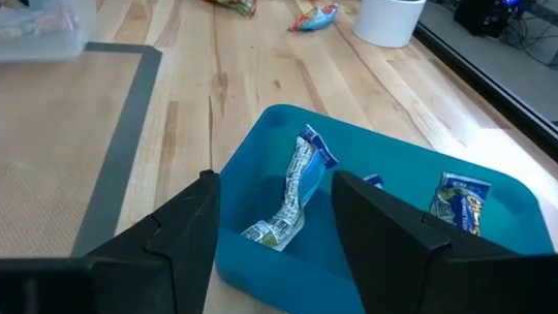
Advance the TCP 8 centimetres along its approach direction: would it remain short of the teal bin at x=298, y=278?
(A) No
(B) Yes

(A) No

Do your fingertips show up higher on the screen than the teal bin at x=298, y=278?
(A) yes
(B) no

(A) yes

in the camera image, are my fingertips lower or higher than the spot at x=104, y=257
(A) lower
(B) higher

(B) higher

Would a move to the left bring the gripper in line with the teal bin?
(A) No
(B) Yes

(A) No

